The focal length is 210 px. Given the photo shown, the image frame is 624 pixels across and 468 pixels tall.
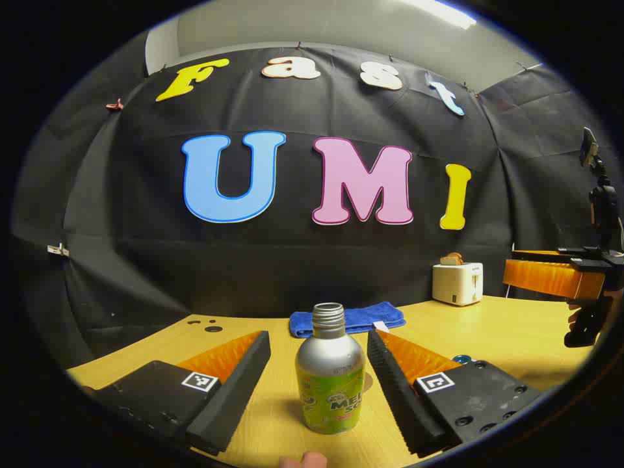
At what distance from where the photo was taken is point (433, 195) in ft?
2.431

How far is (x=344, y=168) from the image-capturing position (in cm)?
62.3

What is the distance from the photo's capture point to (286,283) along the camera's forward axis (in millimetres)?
598

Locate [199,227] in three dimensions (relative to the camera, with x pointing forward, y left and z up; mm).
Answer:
(547, 326, 21)

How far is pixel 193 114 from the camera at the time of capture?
1.703ft

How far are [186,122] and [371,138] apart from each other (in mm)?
648

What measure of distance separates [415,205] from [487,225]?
57.3cm

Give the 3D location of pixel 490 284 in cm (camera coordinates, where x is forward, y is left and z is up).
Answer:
(83.1, -100.0, -32.0)

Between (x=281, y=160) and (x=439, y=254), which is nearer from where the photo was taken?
(x=281, y=160)

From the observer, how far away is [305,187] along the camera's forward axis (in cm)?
60.0

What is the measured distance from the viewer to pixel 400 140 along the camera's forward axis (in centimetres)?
69.1

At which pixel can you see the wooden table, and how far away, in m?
(490, 325), 0.358 m

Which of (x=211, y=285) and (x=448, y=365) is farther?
(x=211, y=285)

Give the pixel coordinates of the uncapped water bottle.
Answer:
(329, 380)

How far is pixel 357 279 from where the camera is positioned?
2.128 ft

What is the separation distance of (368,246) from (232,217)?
1.395 ft

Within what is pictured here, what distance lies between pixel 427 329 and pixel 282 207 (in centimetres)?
56.2

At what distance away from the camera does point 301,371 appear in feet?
0.406

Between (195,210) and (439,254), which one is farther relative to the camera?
(439,254)
